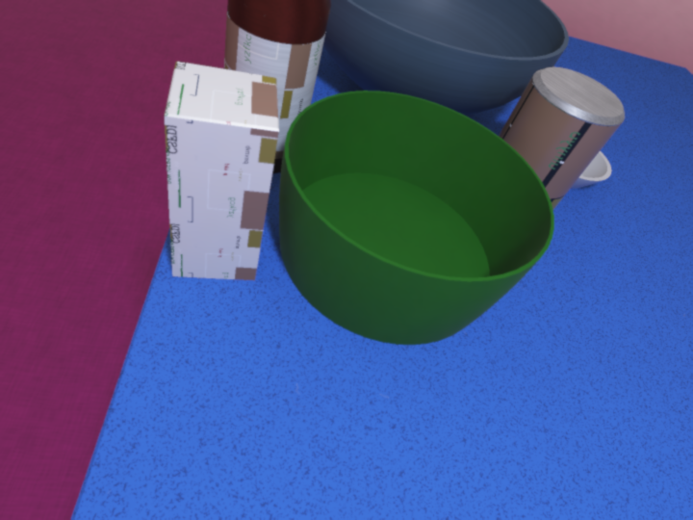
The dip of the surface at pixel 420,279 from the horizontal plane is 90°.
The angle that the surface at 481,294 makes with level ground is 88°.
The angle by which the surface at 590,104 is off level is 0°.
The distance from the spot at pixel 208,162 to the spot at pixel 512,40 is 43.4 centimeters.
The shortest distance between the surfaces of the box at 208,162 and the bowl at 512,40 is 15.5 centimeters.
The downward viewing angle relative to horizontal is 47°.
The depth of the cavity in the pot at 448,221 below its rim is 7.0 centimeters.
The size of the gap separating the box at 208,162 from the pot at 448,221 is 0.9 centimeters.
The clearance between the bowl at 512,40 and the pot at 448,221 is 4.1 centimeters.
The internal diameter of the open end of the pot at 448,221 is 16.9 centimeters.
